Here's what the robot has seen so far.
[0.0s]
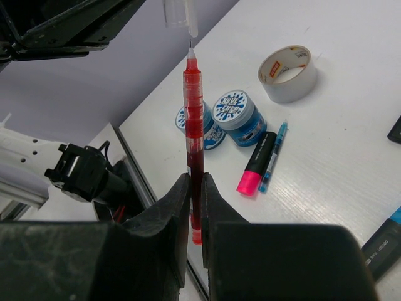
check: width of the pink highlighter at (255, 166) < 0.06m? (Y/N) Y
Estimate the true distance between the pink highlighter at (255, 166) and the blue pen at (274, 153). approx. 0.033m
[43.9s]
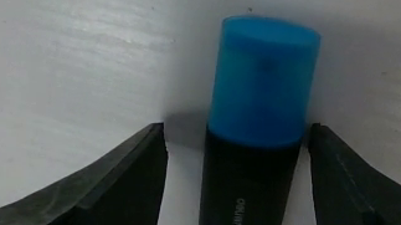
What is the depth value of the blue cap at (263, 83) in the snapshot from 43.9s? approx. 0.124m
